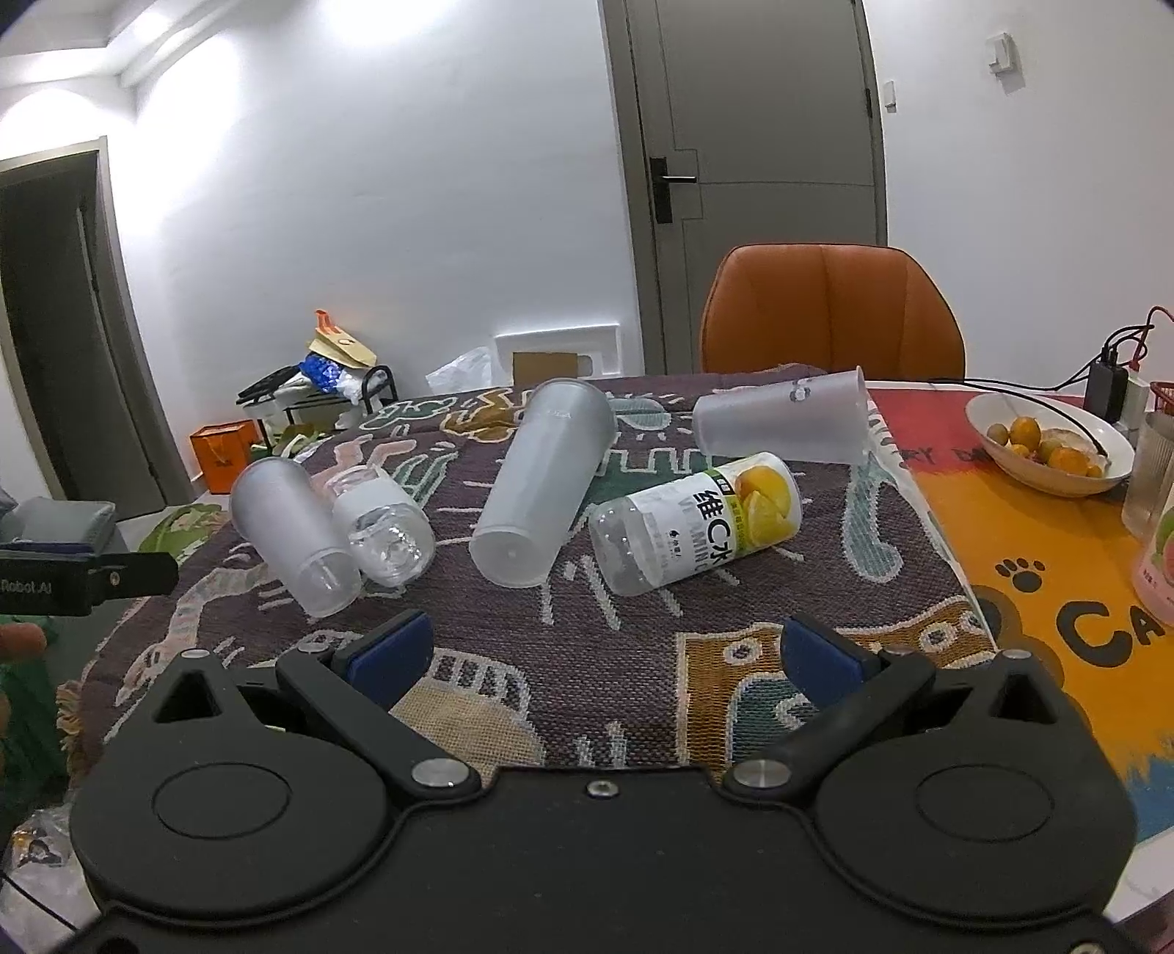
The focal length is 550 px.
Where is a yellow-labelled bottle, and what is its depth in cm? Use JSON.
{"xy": [698, 533], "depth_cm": 32.1}
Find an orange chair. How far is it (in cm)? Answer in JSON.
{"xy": [830, 316], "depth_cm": 87.6}
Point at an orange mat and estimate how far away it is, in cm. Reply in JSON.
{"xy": [1057, 588], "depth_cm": 28.6}
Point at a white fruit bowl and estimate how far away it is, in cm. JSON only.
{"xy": [1050, 441], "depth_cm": 40.8}
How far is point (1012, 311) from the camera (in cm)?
90.1
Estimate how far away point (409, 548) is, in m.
0.375
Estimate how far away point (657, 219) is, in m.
1.674
